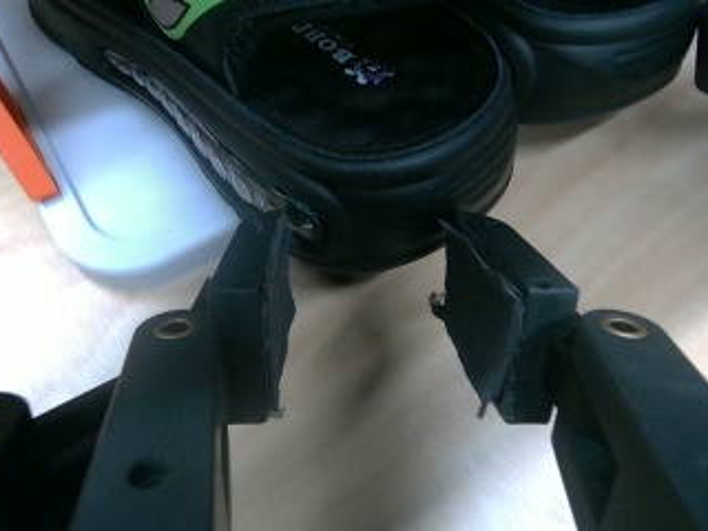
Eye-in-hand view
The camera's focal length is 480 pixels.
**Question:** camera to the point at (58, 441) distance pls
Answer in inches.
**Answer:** 2.5

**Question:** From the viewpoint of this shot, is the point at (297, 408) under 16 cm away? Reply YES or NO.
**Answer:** YES

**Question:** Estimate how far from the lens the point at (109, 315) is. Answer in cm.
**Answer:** 12.2

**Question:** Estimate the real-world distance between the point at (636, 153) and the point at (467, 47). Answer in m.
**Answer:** 0.088

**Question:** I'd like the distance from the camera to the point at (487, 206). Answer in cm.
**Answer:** 10.6

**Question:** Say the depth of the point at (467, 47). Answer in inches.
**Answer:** 4.0

